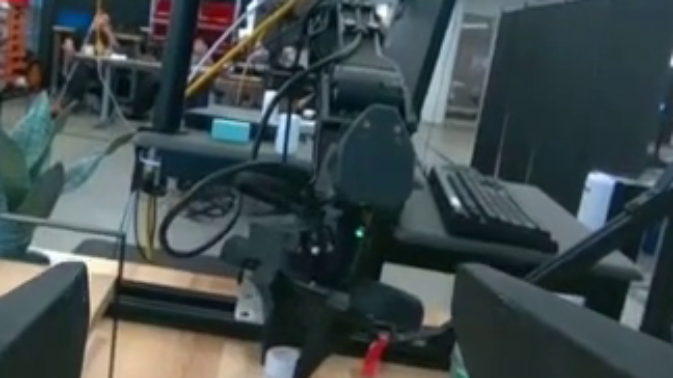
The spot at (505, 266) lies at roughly 1.02 metres from the camera.
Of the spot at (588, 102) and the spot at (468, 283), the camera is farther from the spot at (588, 102).
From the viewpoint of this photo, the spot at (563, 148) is 3.76 metres away.
